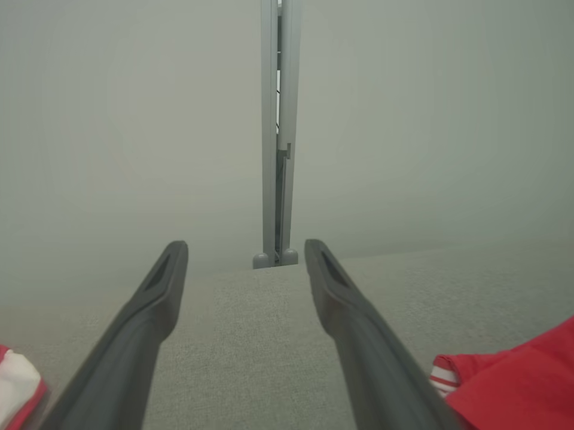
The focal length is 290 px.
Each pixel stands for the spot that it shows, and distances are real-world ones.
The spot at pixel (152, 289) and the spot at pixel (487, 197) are 36.3 inches apart.
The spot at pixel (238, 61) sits 21.2 inches from the camera.
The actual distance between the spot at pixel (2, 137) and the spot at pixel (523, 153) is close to 45.2 inches.
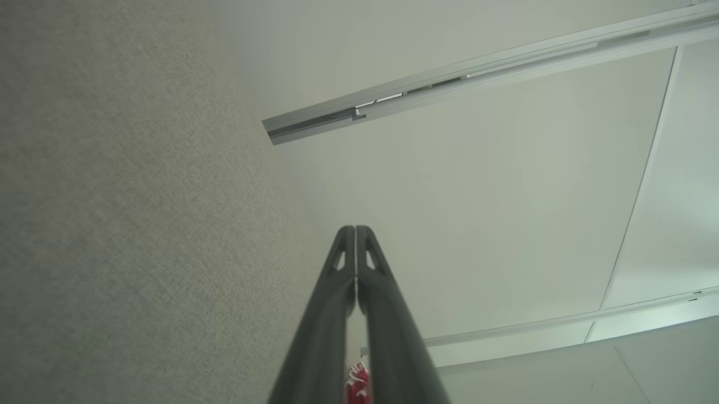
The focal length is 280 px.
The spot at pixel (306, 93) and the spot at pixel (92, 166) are 21.8 inches apart.
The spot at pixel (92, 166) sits 5.3 inches from the camera.
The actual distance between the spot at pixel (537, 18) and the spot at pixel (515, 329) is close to 43.3 inches.
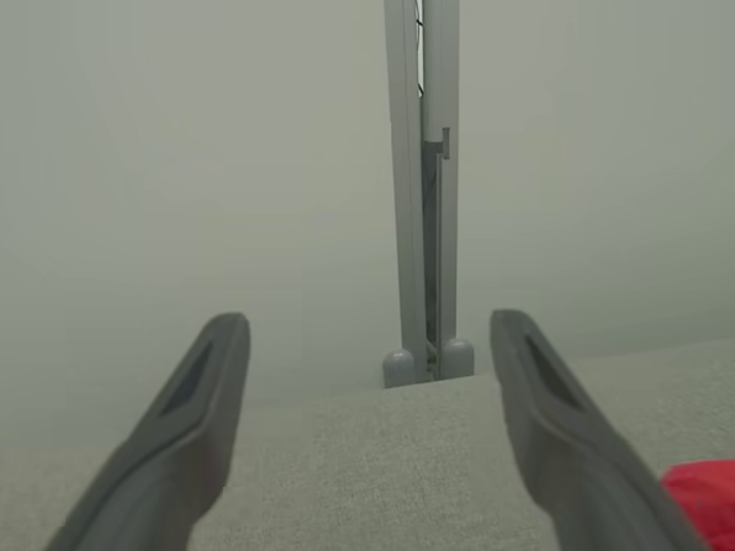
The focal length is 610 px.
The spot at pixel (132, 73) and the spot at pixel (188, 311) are 10.0 inches apart.
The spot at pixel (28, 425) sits 27.7 inches from the camera.
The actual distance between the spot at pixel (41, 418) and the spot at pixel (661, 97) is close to 30.6 inches.
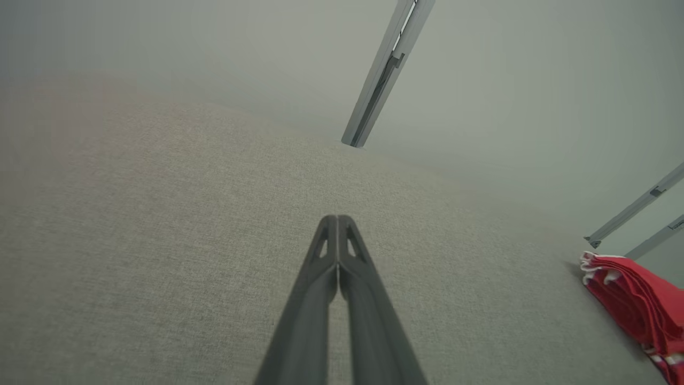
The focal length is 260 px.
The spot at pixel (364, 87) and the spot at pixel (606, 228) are 41.0 inches apart.
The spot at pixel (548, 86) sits 25.8 inches from the camera.
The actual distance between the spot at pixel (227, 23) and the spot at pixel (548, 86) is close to 31.0 inches.
